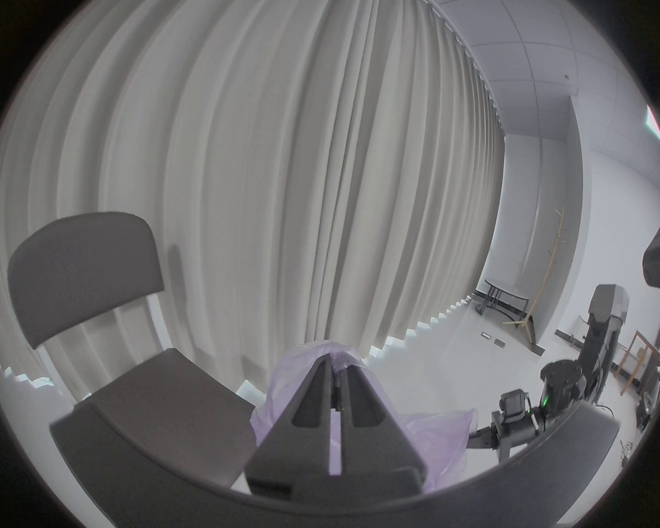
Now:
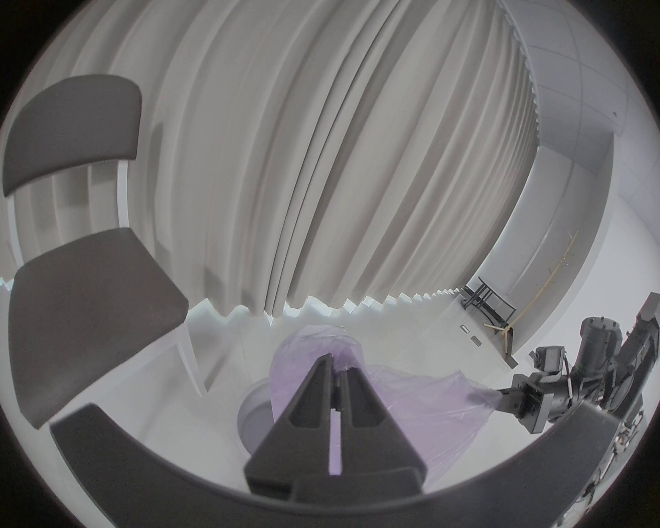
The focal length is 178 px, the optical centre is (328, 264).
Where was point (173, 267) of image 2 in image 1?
[217, 366]
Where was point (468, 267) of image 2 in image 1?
[473, 273]
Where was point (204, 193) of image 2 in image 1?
[231, 298]
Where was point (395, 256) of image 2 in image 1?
[405, 295]
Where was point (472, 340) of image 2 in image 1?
[495, 344]
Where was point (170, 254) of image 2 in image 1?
[213, 357]
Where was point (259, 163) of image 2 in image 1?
[274, 263]
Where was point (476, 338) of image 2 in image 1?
[498, 340]
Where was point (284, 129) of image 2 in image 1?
[290, 228]
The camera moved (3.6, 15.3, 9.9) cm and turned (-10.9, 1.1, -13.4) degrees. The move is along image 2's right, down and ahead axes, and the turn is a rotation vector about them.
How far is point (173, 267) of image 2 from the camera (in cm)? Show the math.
In image 1: (217, 366)
Lens distortion: too large to triangulate
Depth ≈ 48.1 cm
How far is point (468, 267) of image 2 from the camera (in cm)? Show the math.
In image 1: (473, 273)
Lens distortion: too large to triangulate
Depth ≈ 194.6 cm
